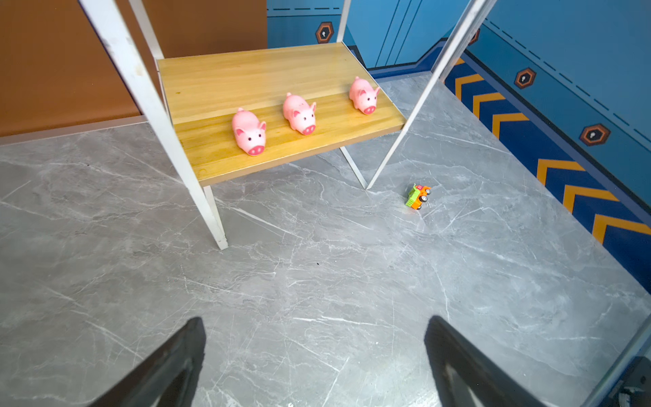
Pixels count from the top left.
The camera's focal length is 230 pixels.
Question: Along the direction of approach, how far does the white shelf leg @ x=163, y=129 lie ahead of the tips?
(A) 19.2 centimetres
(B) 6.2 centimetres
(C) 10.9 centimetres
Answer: C

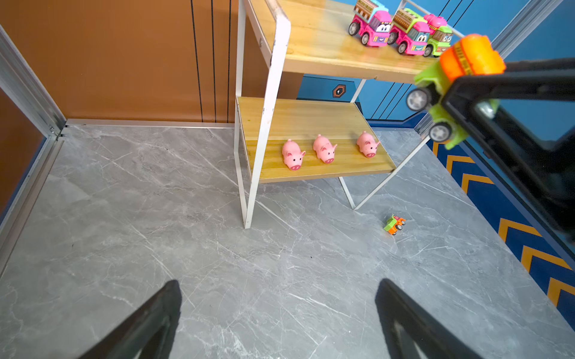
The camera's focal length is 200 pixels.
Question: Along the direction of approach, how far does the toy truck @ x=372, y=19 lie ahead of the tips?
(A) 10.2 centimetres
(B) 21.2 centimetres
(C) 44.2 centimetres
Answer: B

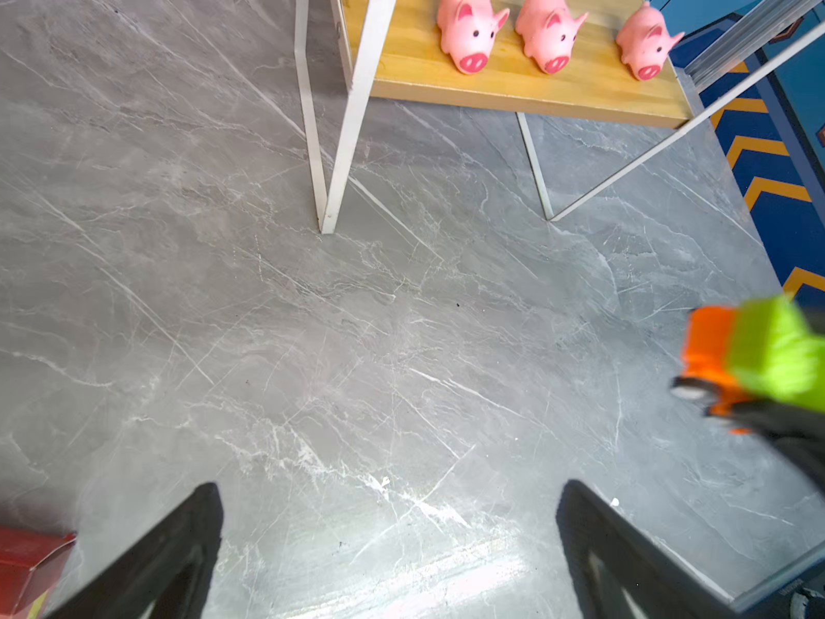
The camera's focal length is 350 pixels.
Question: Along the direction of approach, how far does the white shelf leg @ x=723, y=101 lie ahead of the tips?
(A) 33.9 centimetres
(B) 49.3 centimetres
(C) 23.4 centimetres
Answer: C

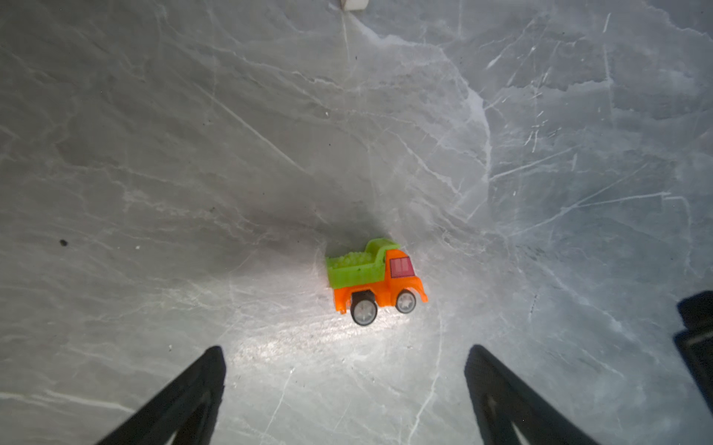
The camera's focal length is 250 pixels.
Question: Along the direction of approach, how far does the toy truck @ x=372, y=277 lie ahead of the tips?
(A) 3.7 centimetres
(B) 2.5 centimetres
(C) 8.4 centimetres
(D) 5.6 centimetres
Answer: A

